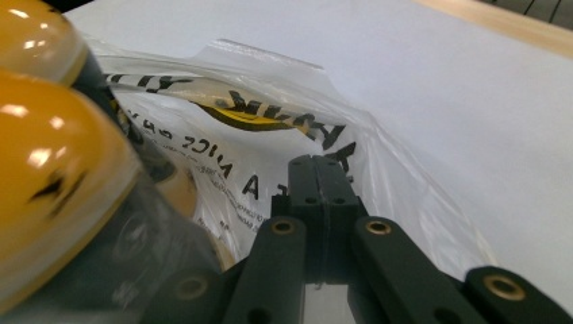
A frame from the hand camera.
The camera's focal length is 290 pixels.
Can you tell if pixel (18, 228) is closer to the camera than pixel (460, 215)? (Y/N) Y.
Estimate how far from the lens pixel (270, 232) is. [centimetres] Round it. Estimated at 7 cm.
Between pixel (270, 232) and pixel (427, 277), how far is it (centimetres)? Round it. That's roughly 3 cm.
Find which of pixel (161, 115) and pixel (427, 277) lies farther from the camera. My answer is pixel (161, 115).
How far does pixel (227, 23) lie from the point of view of this shot (centimetres)? Round it. Maybe 32 cm.
From the camera, how far is pixel (218, 223) (centimetres)? Round it. Depth: 17 cm.
In the actual world, pixel (18, 228) is how far from pixel (227, 23) (centimetres)? Round it. 31 cm
